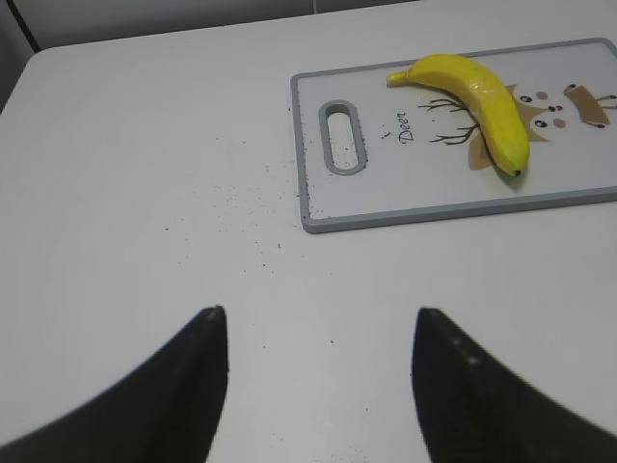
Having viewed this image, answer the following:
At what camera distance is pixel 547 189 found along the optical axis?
413 mm

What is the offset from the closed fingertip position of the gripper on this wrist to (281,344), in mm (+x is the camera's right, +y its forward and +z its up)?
(-25, 239, -65)

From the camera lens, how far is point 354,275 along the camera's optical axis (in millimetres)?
389

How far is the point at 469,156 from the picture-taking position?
0.449 meters

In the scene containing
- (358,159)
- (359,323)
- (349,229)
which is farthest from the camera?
(358,159)

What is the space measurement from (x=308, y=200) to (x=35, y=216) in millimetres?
278

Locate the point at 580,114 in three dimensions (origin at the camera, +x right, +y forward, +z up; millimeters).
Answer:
(263, 465, 99)

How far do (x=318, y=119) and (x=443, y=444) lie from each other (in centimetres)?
44.4

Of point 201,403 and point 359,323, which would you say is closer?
point 201,403

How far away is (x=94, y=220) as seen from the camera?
1.531 ft

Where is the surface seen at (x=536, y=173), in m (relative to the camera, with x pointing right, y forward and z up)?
(0.201, 0.426, 0.038)

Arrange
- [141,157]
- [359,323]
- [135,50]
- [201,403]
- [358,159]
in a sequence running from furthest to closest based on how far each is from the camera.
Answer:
[135,50] → [141,157] → [358,159] → [359,323] → [201,403]

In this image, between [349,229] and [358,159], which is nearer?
[349,229]

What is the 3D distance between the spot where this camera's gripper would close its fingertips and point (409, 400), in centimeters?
23.1

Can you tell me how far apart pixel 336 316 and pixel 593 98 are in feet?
1.129

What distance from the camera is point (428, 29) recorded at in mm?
596

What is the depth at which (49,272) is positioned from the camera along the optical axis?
43.3cm

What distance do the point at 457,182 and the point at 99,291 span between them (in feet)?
1.084

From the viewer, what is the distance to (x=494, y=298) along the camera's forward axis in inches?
14.18

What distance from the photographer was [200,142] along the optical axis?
519 mm

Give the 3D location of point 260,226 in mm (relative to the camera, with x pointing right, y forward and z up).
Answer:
(-46, 434, -9)

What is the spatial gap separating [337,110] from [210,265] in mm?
223

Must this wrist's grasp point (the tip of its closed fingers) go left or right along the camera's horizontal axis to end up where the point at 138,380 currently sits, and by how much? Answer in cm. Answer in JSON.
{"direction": "left", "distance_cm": 3.2}

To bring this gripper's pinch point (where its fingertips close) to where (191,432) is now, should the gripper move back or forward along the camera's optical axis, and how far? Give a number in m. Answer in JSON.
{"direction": "back", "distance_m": 0.029}

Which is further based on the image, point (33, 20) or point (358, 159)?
point (33, 20)

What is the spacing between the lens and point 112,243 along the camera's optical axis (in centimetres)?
44.5

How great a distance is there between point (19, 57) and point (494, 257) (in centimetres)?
73.4
